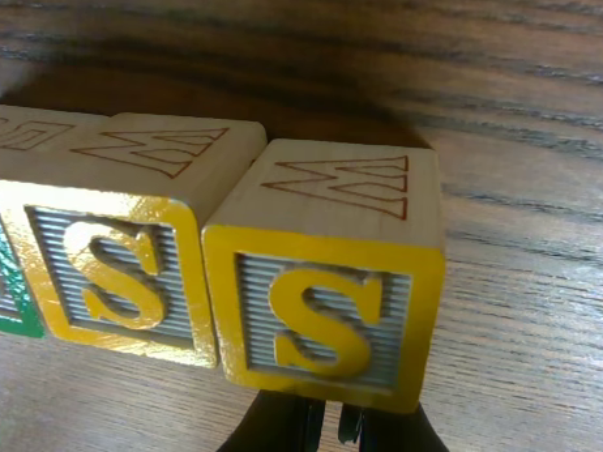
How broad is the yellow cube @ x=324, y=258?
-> 3 cm
